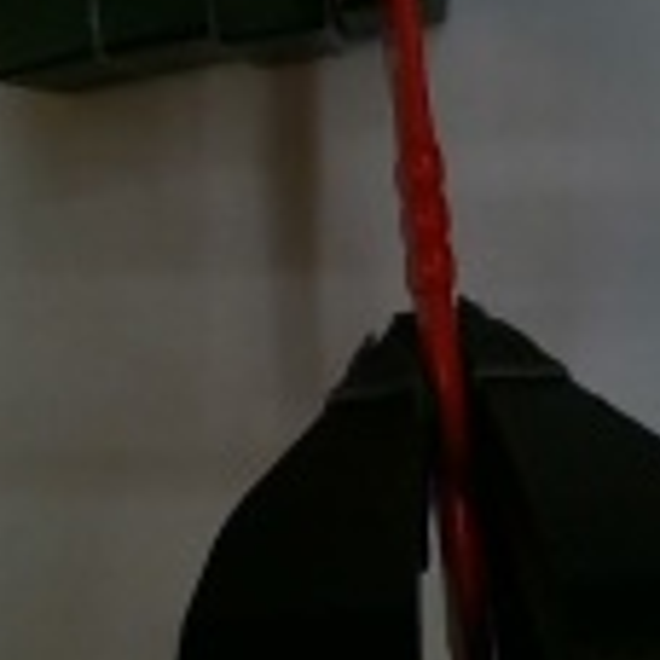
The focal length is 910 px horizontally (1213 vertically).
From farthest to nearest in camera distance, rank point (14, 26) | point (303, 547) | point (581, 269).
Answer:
1. point (581, 269)
2. point (14, 26)
3. point (303, 547)

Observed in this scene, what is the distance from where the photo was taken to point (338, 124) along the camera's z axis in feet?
0.637

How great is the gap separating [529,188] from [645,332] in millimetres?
35

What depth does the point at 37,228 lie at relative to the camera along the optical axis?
20.4 cm

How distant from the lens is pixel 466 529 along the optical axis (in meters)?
0.110

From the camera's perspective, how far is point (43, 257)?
204 millimetres

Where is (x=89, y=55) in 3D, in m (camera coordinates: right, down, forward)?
(-0.041, -0.035, 0.157)

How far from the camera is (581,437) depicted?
0.313ft

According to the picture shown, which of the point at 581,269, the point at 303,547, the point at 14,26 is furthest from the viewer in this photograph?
the point at 581,269

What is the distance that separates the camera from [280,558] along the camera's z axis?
0.270ft

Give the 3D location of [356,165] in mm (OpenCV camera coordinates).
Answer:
(6, -27, 195)

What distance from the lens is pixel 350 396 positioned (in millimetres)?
110

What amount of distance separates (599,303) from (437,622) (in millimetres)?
64

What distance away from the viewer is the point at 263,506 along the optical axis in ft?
0.296

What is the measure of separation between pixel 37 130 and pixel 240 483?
0.238ft

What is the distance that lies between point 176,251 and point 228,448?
3.4 centimetres

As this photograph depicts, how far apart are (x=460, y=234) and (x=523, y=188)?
0.016 meters

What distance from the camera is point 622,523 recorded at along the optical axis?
82mm

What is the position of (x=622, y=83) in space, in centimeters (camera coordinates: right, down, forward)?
(6.3, -4.0, 18.8)

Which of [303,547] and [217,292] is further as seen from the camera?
[217,292]

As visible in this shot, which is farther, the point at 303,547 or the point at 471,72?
the point at 471,72

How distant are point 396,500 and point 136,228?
4.92 inches

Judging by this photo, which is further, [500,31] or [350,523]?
[500,31]
